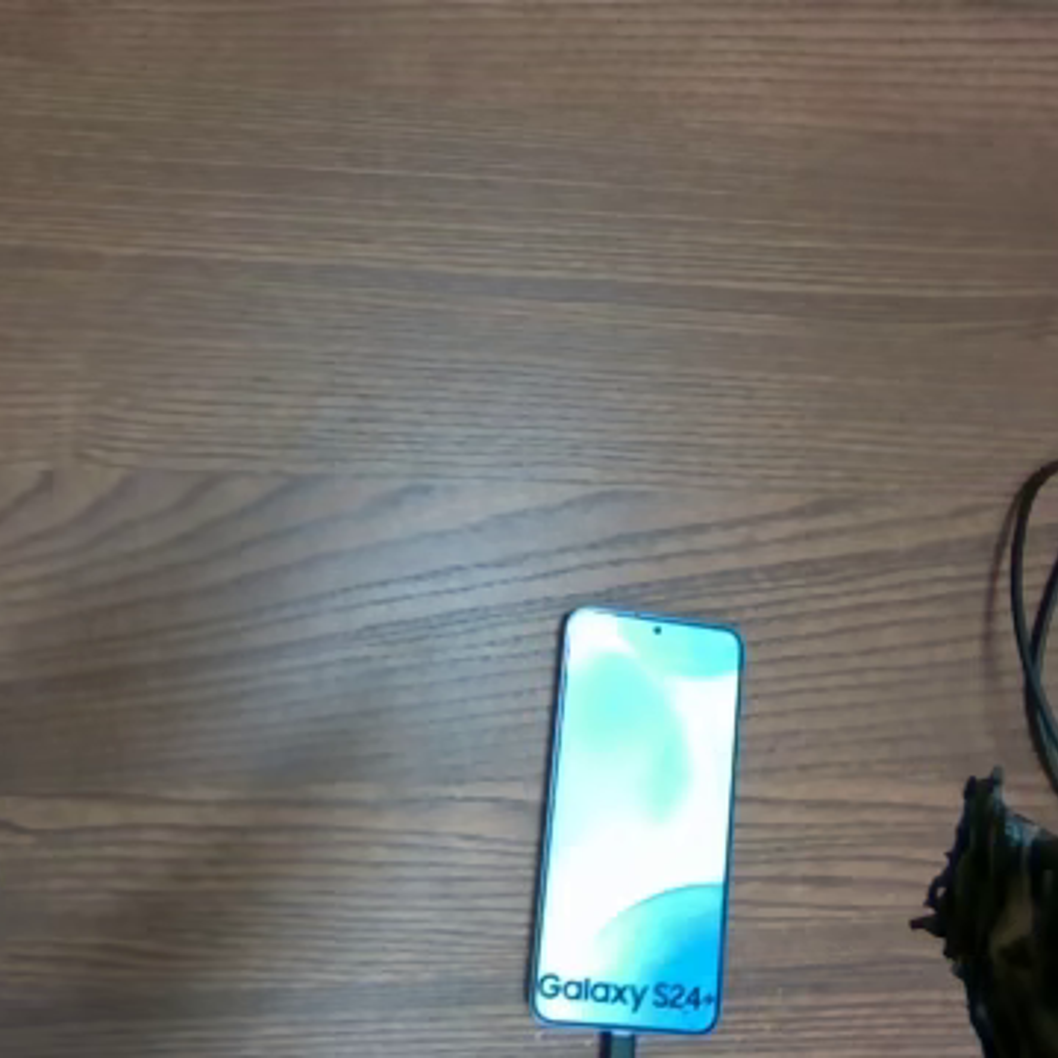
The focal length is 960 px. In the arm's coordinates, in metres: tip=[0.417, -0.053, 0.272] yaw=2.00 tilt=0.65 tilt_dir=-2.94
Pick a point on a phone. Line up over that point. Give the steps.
Phone: at (648, 715)
Going straight down, the gripper lands at: (302, 745)
Error right in the image ≈ 0.136 m
Error up in the image ≈ 0.013 m
Image right, in the arm's axes = (cos(yaw), sin(yaw)) = (cos(2.00), sin(2.00)) = (-0.416, 0.909)
Image up, in the arm's axes = (-sin(yaw), cos(yaw)) = (-0.909, -0.416)
Move = error right · image right + error up · image up = 0.136 · (-0.416, 0.909) + 0.013 · (-0.909, -0.416) = (-0.068, 0.118) m
Goal = tip + move = (0.417, -0.053) + (-0.068, 0.118) = (0.349, 0.065) m
Distance to move = √((-0.068)² + 0.118²) = 0.136 m
Lined up to begin with (within 0.02 m)? 0.136 ≥ 0.02, so no
